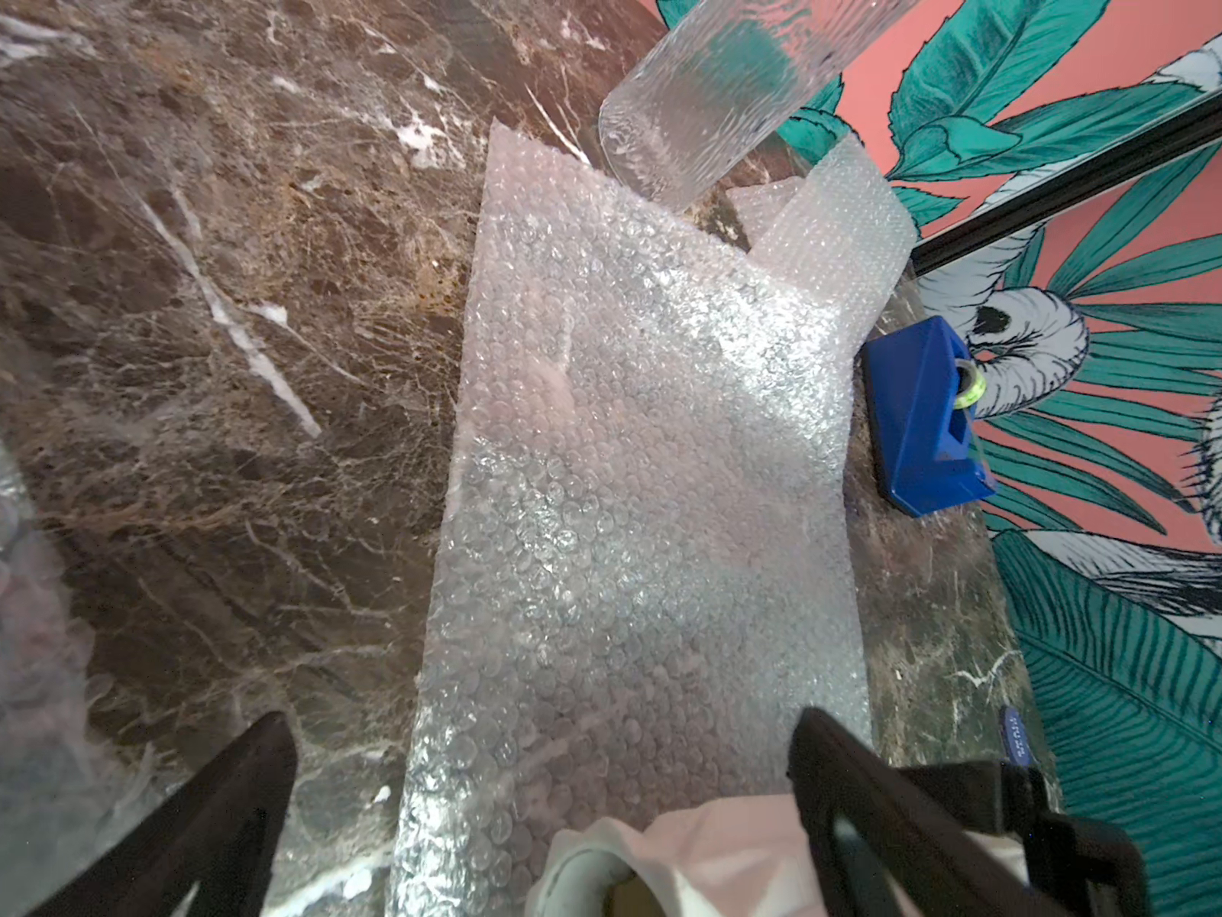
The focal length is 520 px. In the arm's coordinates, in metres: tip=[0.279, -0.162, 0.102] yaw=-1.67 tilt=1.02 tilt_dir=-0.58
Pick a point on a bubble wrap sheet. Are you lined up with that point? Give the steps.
Bubble wrap sheet: at (646, 606)
Where the gripper would land if lowered straight down: (366, 707)
Offset right in the picture ~ 0.128 m
Offset up in the picture ~ 0.036 m
Picture right, in the arm's axes = (cos(yaw), sin(yaw)) = (cos(-1.67), sin(-1.67)) = (-0.099, -0.995)
Picture up, in the arm's axes = (-sin(yaw), cos(yaw)) = (0.995, -0.099)
Move = offset right * picture right + offset up * picture up = 0.128 * (-0.099, -0.995) + 0.036 * (0.995, -0.099) = (0.023, -0.131) m
Goal = tip + move = (0.279, -0.162) + (0.023, -0.131) = (0.302, -0.293) m
Length of the move = sqrt(0.023**2 + (-0.131)**2) = 0.133 m
Lined up (within 0.02 m)? 0.133 >= 0.02, so no
